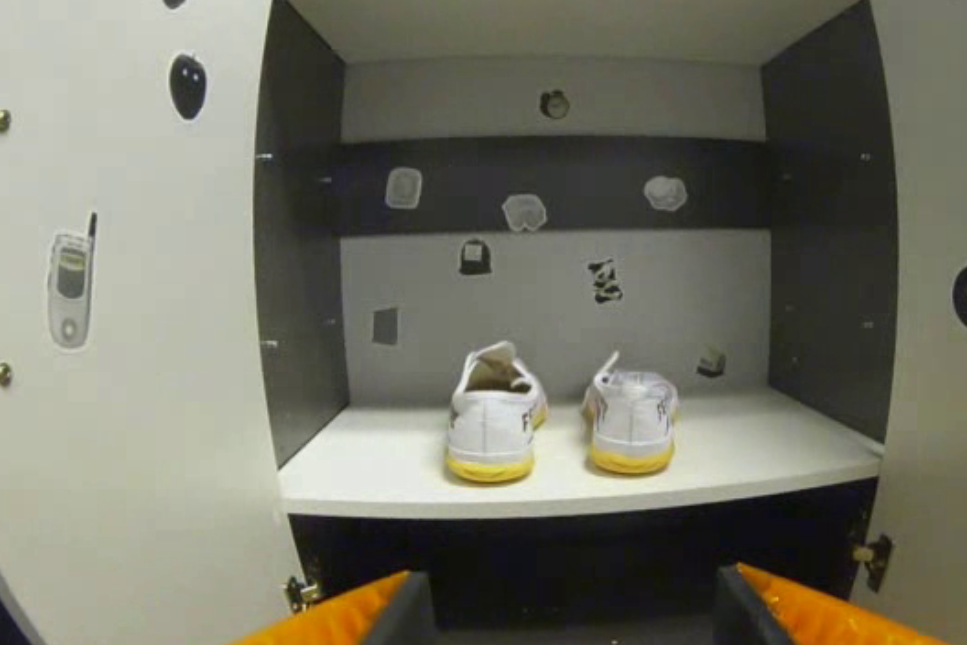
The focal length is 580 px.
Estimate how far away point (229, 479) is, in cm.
29.7
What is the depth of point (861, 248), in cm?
45.4
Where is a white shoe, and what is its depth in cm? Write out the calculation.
Pixel: (497, 396)
Edge pixels: (453, 406), (544, 417)
Apparent span = sqrt((544 - 453)^2 + (417 - 406)^2) = 92 px
Physical span ≈ 6.8 cm
Depth = focal length * physical span / apparent span = 580 * 6.8 / 92 = 42.9 cm
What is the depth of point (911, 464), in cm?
35.2
